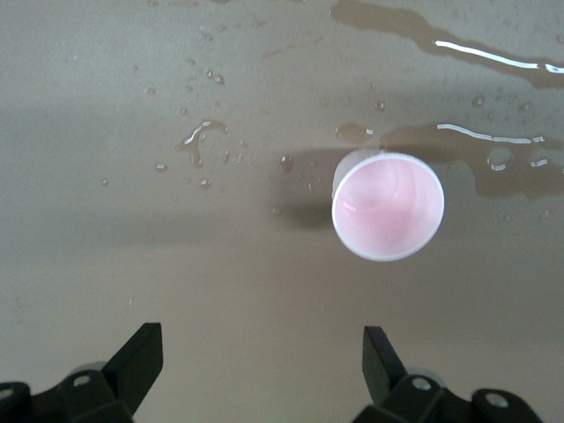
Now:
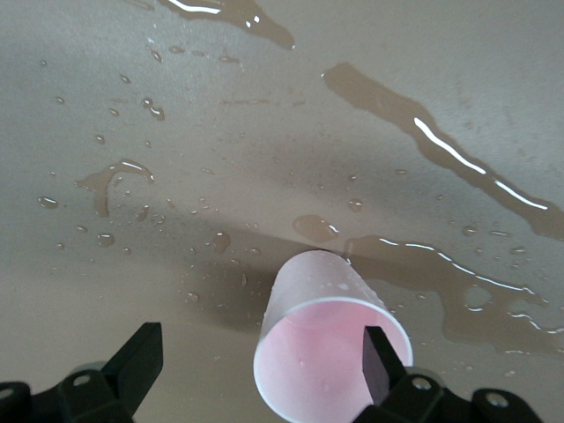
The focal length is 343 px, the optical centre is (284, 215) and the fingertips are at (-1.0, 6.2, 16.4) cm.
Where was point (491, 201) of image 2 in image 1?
[490, 72]
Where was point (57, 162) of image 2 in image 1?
[160, 137]
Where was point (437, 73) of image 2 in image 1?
out of view
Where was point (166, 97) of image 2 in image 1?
[222, 65]
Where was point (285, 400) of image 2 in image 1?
[363, 247]
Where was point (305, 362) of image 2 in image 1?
[370, 229]
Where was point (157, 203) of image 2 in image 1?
[234, 147]
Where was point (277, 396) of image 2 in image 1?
[356, 244]
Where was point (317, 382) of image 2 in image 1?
[382, 237]
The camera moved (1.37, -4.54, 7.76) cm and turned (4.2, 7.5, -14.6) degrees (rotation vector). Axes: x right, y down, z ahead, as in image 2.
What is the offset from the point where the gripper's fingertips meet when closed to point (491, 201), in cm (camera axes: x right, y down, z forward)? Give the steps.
Match in image 1: (490, 72)
Lens distortion: small
With the camera's turn undone = (490, 72) rotated by (-4.2, -7.5, 14.6) degrees = (453, 155)
Parallax in y = 155 - 201 = -46 px
Pixels from centre = 155 - 215 = -60 px
Depth = (focal length * move down - pixels from centre * move ahead) / parallax = (343 * (-4.54) - (-60) * 7.76) / (-46) = (-1557.22 - (-465.6)) / (-46) = -1091.62 / (-46) = 23.7 cm
Right of the camera = (x - centre x) * depth / focal length = (491 - 284) * 23.7 / 343 = 14.3 cm
Down from the camera = (y - centre y) * depth / focal length = (201 - 215) * 23.7 / 343 = -1.0 cm
From the fingertips = (right, down, depth) - fingertips = (14.3, -1.0, 23.7) - (-1.0, 6.2, 16.4) = (15.3, -7.2, 7.3) cm
If I closed now, would that point be between the fingertips? no
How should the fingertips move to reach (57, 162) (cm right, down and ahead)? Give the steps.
Match in image 1: (160, 137)
Lens distortion: small
With the camera's turn undone = (160, 137) rotated by (-4.2, -7.5, 14.6) degrees = (132, 124)
Parallax in x = 132 - 57 = 75 px
Pixels from centre = 132 - 284 = -152 px
Depth = (focal length * move right - pixels from centre * move ahead) / parallax = (343 * 1.37 - (-152) * 7.76) / 75 = (469.91 - (-1179.52)) / 75 = 1649.43 / 75 = 22.0 cm
Right of the camera = (x - centre x) * depth / focal length = (57 - 284) * 22.0 / 343 = -14.6 cm
Down from the camera = (y - centre y) * depth / focal length = (162 - 215) * 22.0 / 343 = -3.4 cm
From the fingertips = (right, down, depth) - fingertips = (-14.6, -3.4, 22.0) - (-1.0, 6.2, 16.4) = (-13.6, -9.6, 5.6) cm
If I closed now, would that point be between the fingertips? no
